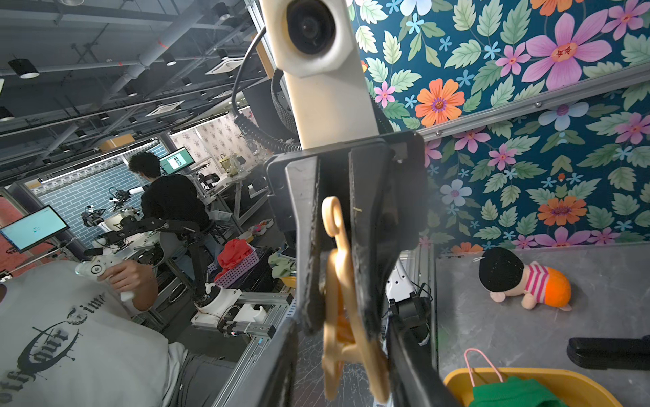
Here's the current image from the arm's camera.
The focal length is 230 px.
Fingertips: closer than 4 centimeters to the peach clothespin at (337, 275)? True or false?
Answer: true
